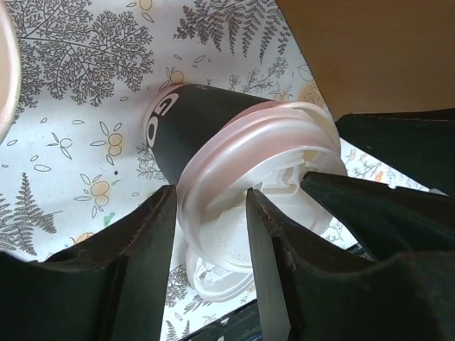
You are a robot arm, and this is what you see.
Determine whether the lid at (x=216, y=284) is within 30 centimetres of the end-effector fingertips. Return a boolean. True
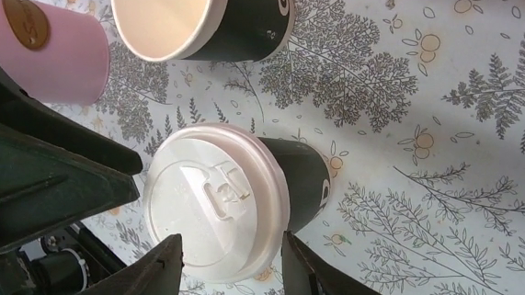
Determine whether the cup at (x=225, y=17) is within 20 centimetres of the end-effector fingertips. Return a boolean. True
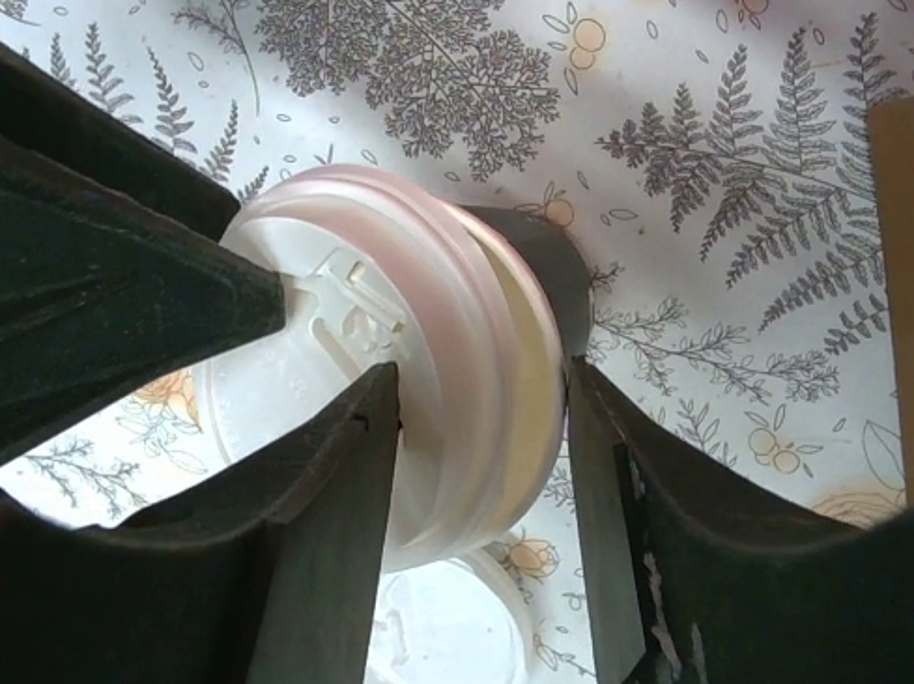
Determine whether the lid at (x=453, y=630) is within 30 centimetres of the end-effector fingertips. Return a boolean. True
